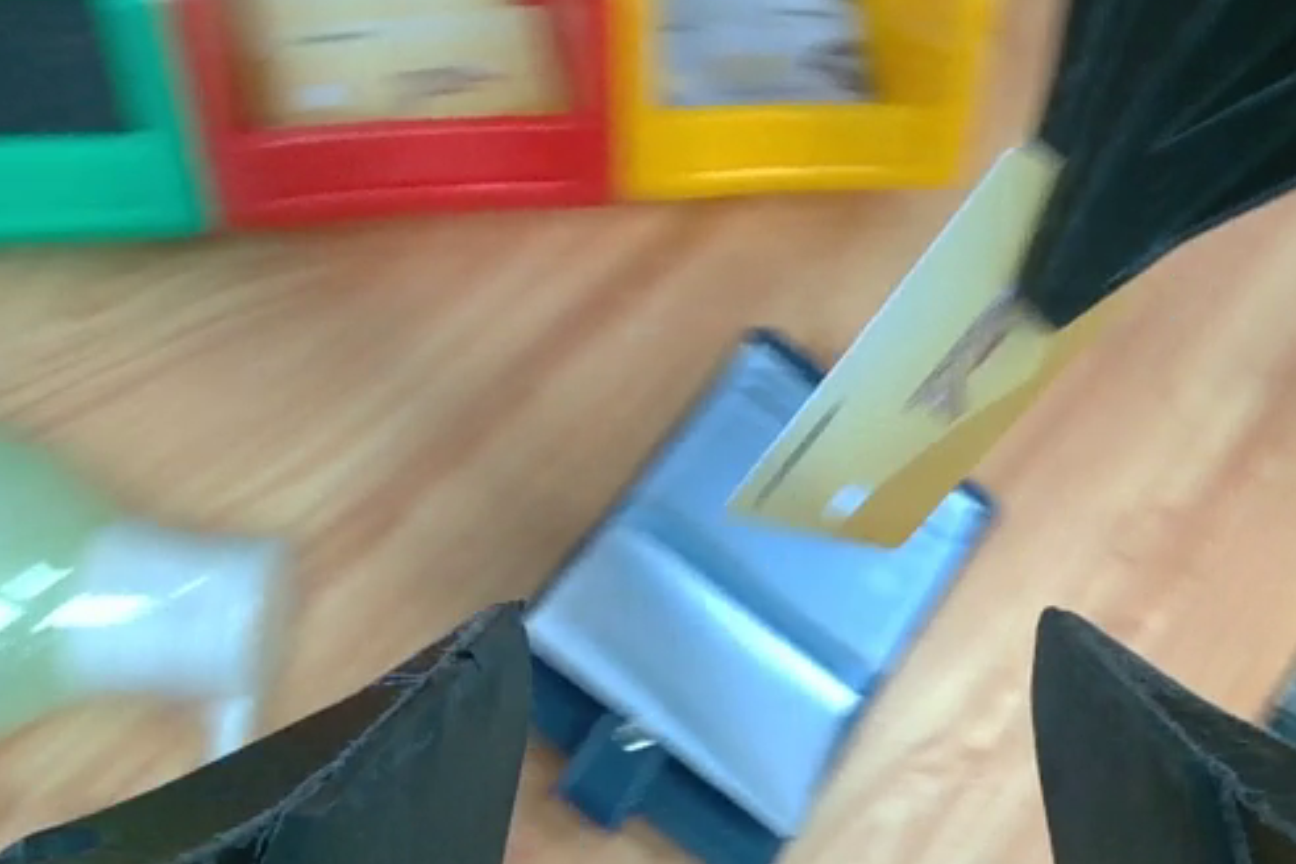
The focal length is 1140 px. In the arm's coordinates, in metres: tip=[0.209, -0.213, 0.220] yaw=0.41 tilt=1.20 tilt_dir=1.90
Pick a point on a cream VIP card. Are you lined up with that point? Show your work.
Cream VIP card: at (952, 364)
Spot straight below the gripper: (643, 744)
Error right in the image ≈ 0.039 m
Error up in the image ≈ 0.057 m
Image right, in the arm's axes = (cos(yaw), sin(yaw)) = (cos(0.41), sin(0.41)) = (0.917, 0.399)
Image up, in the arm's axes = (-sin(yaw), cos(yaw)) = (-0.399, 0.917)
Move = error right × image right + error up × image up = 0.039 × (0.917, 0.399) + 0.057 × (-0.399, 0.917) = (0.013, 0.068) m
Goal = tip + move = (0.209, -0.213) + (0.013, 0.068) = (0.222, -0.145) m
Length of the move = √(0.013² + 0.068²) = 0.069 m
Lined up (within 0.02 m)? 0.069 ≥ 0.02, so no
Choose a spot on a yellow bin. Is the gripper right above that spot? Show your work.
Yellow bin: at (696, 154)
Spot straight below the gripper: (643, 744)
Error right in the image ≈ 0.007 m
Error up in the image ≈ 0.184 m
Image right, in the arm's axes = (cos(yaw), sin(yaw)) = (cos(0.41), sin(0.41)) = (0.917, 0.399)
Image up, in the arm's axes = (-sin(yaw), cos(yaw)) = (-0.399, 0.917)
Move = error right × image right + error up × image up = 0.007 × (0.917, 0.399) + 0.184 × (-0.399, 0.917) = (-0.067, 0.172) m
Goal = tip + move = (0.209, -0.213) + (-0.067, 0.172) = (0.142, -0.041) m
Length of the move = √((-0.067)² + 0.172²) = 0.185 m
Lined up (within 0.02 m)? 0.185 ≥ 0.02, so no
